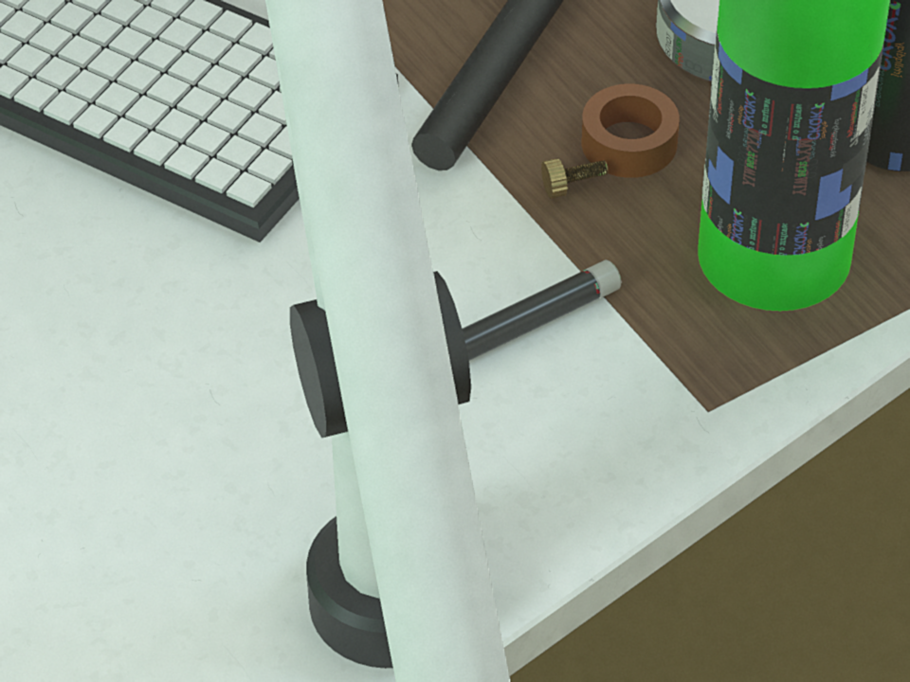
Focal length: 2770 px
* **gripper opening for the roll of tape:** 5 centimetres.
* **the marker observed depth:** 134 centimetres.
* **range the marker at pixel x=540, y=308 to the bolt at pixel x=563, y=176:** 9 centimetres.
